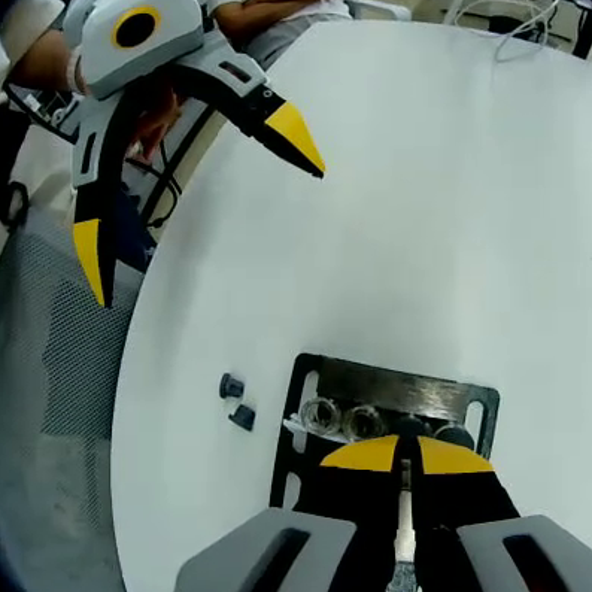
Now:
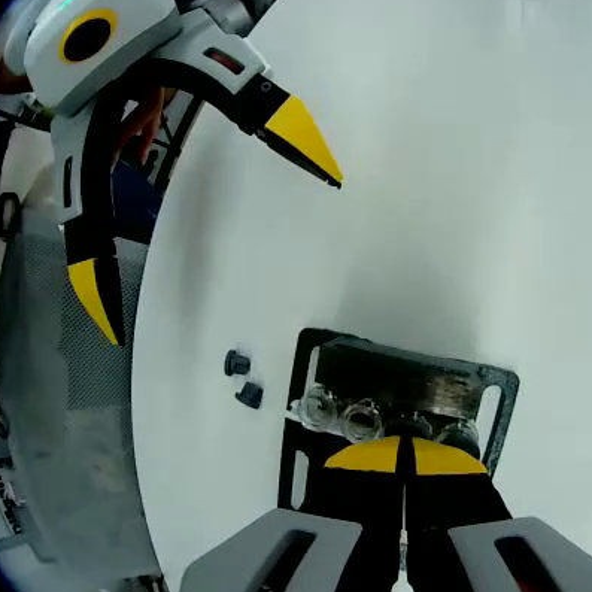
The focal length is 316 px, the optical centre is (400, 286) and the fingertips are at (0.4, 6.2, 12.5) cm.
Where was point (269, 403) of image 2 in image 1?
[261, 425]
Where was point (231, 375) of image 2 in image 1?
[225, 397]
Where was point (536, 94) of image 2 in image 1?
[501, 148]
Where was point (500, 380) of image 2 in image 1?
[481, 396]
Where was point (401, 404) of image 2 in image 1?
[397, 410]
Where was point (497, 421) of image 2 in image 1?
[482, 434]
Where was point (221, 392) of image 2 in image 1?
[213, 414]
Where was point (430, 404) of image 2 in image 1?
[424, 408]
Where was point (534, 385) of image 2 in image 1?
[513, 400]
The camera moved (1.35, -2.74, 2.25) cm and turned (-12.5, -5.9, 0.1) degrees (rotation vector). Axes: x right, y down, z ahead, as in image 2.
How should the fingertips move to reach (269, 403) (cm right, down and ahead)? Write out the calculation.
In image 1: (261, 425)
Lens distortion: too large to triangulate
Estimated depth ≈ 19.3 cm
Right of the camera ≈ -8.9 cm
Down from the camera ≈ 8.0 cm
Offset = (right, down, depth) − fingertips = (-8.9, 8.0, 19.3) − (0.4, 6.2, 12.5) = (-9.3, 1.8, 6.8) cm
If I closed now, would that point be between the fingertips? no
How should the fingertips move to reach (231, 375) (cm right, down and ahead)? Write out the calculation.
In image 1: (225, 397)
Lens distortion: too large to triangulate
Estimated depth ≈ 18.5 cm
Right of the camera ≈ -11.3 cm
Down from the camera ≈ 5.9 cm
Offset = (right, down, depth) − fingertips = (-11.3, 5.9, 18.5) − (0.4, 6.2, 12.5) = (-11.7, -0.3, 6.0) cm
If I closed now, would that point be between the fingertips? no
